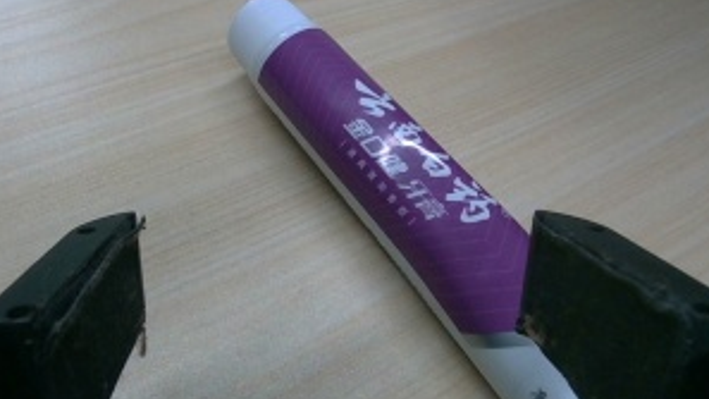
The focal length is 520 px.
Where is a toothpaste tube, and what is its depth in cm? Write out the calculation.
Location: (452, 240)
Edge pixels: (424, 299), (514, 220)
Apparent size = √((514 - 424)² + (299 - 220)²) = 120 px
Physical size ≈ 3.2 cm
Distance = focal length · physical size / apparent size = 520 · 3.2 / 120 = 13.9 cm
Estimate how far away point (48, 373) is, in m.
0.063
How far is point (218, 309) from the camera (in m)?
0.137
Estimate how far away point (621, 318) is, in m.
0.070
